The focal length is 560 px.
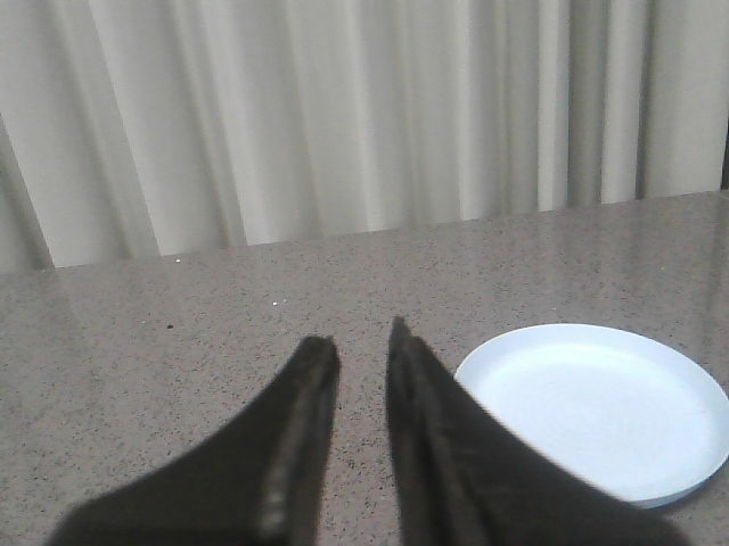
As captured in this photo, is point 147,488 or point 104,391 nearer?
point 147,488

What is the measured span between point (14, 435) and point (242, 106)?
0.44 metres

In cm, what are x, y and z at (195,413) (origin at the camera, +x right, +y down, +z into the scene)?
(-14.3, 13.9, 47.1)

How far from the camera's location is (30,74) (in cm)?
72.2

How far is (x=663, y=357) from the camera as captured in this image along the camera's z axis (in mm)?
432

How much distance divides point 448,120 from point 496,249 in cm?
18.9

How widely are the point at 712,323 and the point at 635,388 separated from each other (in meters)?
0.12

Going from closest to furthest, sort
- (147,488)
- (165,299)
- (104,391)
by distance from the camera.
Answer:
(147,488) < (104,391) < (165,299)

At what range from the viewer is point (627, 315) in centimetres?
52.0

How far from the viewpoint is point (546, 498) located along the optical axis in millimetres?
64

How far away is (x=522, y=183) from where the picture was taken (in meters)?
0.79

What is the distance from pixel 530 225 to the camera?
0.74 m

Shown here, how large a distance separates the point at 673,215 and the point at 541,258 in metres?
0.20

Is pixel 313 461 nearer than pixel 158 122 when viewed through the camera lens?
Yes

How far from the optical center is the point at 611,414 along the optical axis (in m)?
0.41

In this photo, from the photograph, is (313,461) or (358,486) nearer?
(313,461)

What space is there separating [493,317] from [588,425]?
162mm

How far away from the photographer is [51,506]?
0.40 metres

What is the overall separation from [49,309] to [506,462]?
0.75 meters

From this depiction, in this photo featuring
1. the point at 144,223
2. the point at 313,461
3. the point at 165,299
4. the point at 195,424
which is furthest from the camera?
the point at 144,223

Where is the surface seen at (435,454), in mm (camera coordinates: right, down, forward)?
(10, 28, 77)

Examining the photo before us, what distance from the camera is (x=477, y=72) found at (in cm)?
71.2

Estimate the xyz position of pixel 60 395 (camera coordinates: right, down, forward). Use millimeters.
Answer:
(-282, 137, 523)
